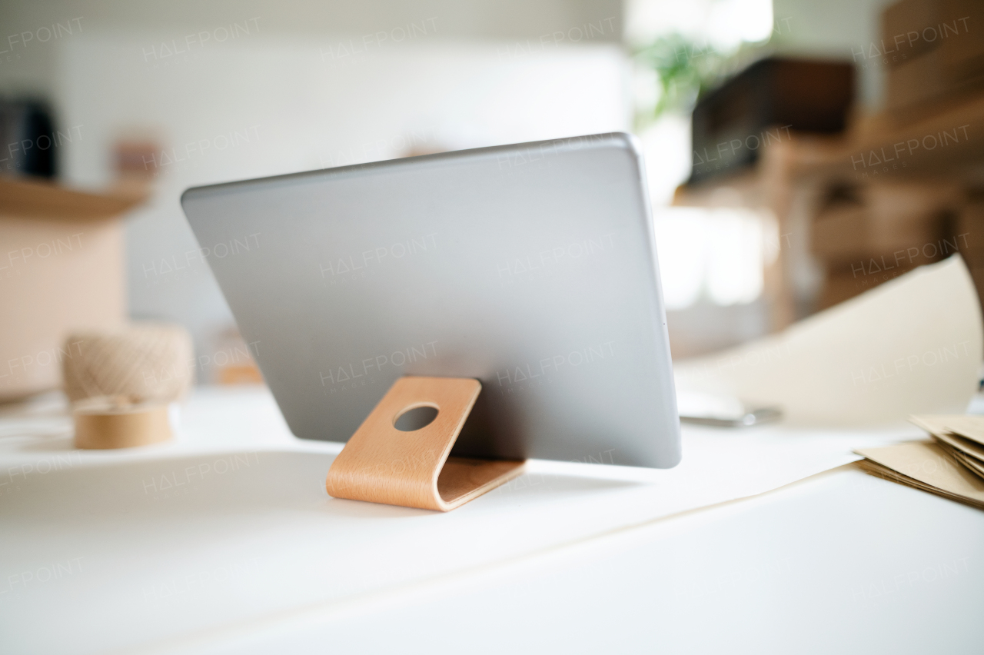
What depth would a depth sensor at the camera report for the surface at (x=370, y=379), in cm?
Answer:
Estimated at 43 cm.
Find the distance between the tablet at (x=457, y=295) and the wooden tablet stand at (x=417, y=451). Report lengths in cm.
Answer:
Estimated: 8 cm.
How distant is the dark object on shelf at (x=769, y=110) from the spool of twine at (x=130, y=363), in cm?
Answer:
Around 104 cm.
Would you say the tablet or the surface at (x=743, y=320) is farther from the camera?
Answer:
I'd go with the surface at (x=743, y=320).
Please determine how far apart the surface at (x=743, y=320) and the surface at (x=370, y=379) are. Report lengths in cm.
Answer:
~152 cm
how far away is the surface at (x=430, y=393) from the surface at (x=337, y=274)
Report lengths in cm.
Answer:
~8 cm
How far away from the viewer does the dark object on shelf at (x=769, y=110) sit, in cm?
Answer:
The camera is 120 cm from the dark object on shelf at (x=769, y=110).
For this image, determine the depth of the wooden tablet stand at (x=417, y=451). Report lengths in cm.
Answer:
Roughly 37 cm from the viewpoint.
